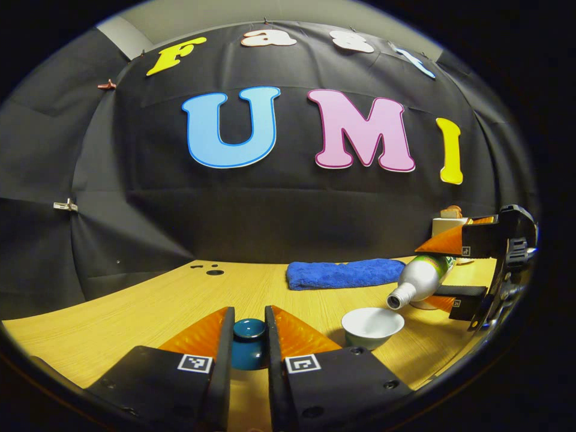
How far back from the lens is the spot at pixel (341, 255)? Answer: I'd estimate 0.637 meters.
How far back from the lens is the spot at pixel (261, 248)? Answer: I'd estimate 0.634 meters.
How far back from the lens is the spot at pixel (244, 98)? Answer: I'd estimate 0.506 meters.
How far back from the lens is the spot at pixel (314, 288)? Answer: I'd estimate 0.440 meters.
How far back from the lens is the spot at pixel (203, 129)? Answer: I'd estimate 0.509 meters.
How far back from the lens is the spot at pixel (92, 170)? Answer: I'd estimate 0.355 meters.
